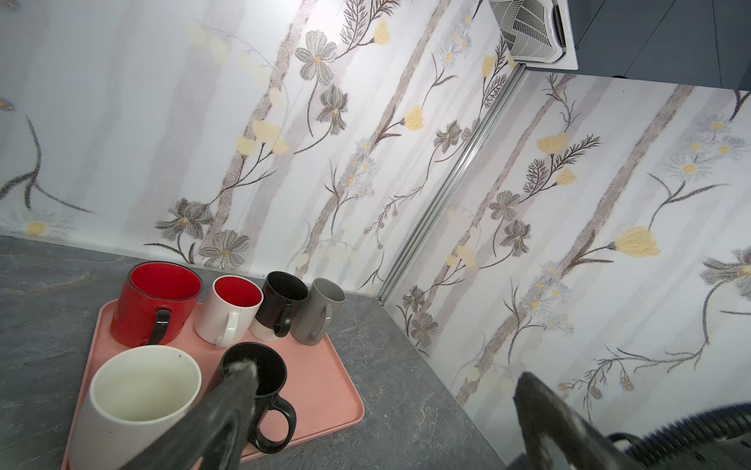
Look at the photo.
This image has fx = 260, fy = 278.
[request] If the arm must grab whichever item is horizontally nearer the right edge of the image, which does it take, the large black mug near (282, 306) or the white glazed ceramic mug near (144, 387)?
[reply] the large black mug
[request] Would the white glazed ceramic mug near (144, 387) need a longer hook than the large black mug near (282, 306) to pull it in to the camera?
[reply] no
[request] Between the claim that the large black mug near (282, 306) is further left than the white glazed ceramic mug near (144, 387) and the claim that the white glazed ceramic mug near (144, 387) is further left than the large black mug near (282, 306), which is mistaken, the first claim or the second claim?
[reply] the first claim
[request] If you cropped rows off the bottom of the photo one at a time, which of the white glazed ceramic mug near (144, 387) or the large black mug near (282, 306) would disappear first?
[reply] the white glazed ceramic mug
